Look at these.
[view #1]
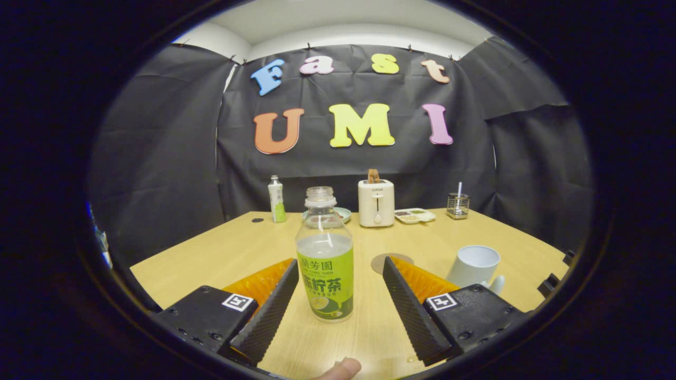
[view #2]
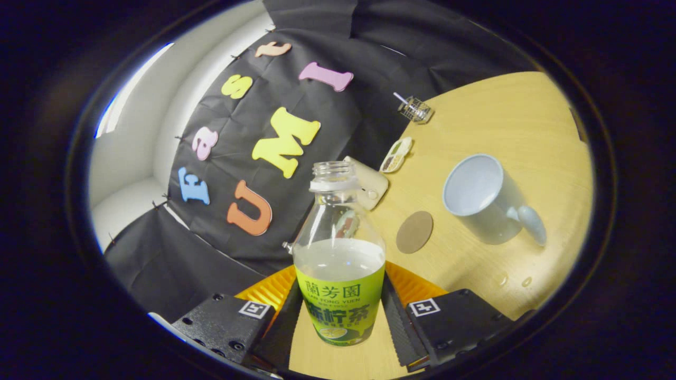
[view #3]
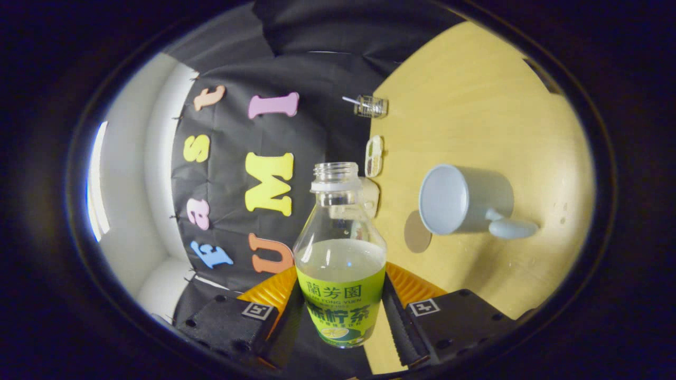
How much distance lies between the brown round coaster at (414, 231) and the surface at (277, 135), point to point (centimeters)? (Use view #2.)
79.3 centimeters
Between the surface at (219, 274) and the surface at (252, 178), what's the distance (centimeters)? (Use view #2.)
71.6 centimeters
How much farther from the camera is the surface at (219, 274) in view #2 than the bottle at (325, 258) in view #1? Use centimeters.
56.2 centimeters
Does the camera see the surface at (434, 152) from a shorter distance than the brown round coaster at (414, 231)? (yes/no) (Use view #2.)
No
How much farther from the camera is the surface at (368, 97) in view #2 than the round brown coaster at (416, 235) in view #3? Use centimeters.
34.4 centimeters
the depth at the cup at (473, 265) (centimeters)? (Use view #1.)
14.8 centimeters
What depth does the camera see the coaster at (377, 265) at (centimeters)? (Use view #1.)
32.4 centimeters
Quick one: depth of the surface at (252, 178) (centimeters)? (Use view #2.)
82.8 centimeters
